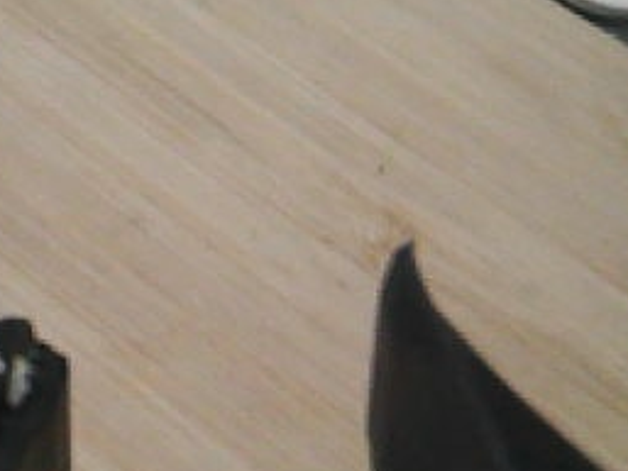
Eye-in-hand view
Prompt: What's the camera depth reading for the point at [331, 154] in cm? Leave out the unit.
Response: 37.6

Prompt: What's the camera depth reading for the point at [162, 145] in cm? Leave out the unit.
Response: 36.6

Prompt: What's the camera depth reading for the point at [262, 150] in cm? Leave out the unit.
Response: 37.2

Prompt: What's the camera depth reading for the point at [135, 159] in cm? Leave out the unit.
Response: 36.2

